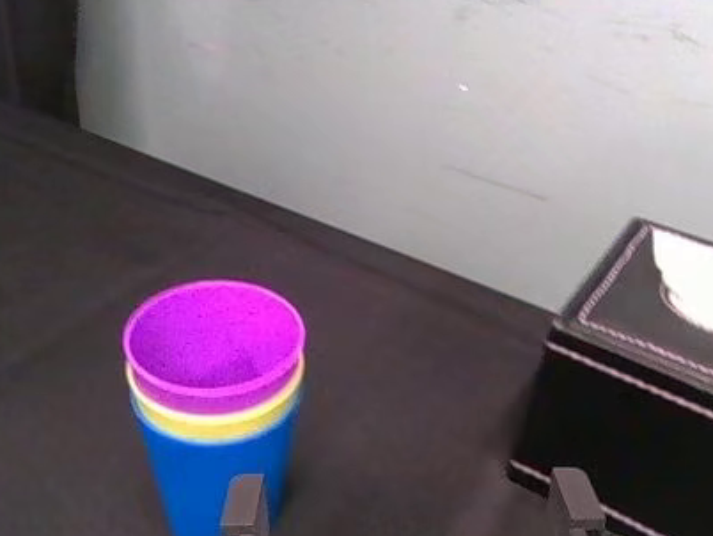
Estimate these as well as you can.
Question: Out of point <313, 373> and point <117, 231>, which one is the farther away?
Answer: The more distant is point <117, 231>.

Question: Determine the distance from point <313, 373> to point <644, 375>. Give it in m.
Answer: Looks like 0.185 metres.

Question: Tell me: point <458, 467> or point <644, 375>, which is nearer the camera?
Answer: Point <644, 375>.

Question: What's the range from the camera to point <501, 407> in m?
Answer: 0.381 metres from the camera.

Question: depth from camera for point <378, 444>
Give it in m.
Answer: 0.352 metres.

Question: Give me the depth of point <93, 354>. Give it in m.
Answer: It's 0.394 metres away.

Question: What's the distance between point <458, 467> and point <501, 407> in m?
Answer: roughly 0.052 metres

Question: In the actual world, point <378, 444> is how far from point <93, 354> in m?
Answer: I'd say 0.170 metres.

